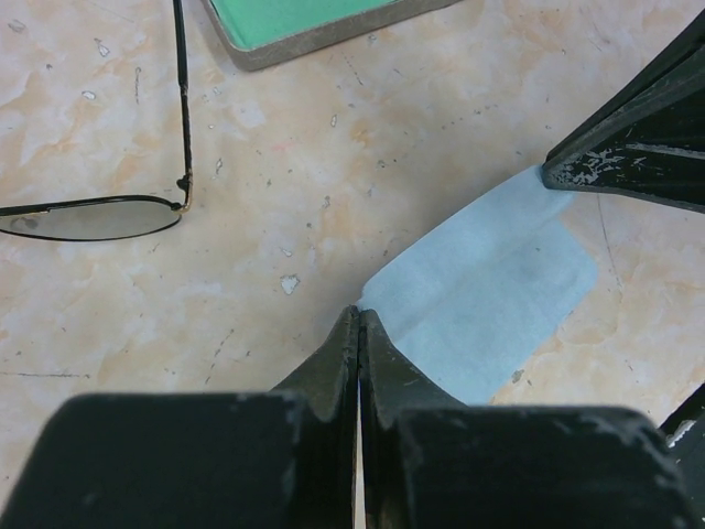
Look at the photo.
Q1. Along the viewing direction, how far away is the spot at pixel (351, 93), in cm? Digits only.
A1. 22

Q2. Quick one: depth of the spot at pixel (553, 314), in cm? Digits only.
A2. 21

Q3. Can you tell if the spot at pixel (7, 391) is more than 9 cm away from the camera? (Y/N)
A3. Y

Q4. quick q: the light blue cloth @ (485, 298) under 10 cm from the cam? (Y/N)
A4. N

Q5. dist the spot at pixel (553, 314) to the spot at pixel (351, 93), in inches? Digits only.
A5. 6

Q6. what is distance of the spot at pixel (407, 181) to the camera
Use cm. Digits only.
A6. 22

